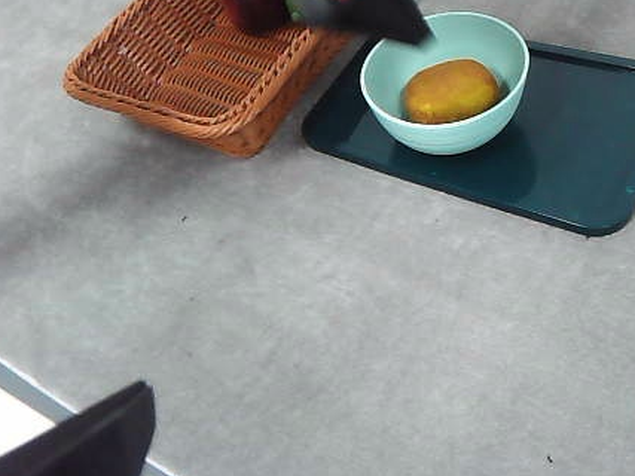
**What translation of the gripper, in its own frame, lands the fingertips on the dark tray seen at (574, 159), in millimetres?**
right by 123 millimeters / down by 46 millimeters / forward by 359 millimeters

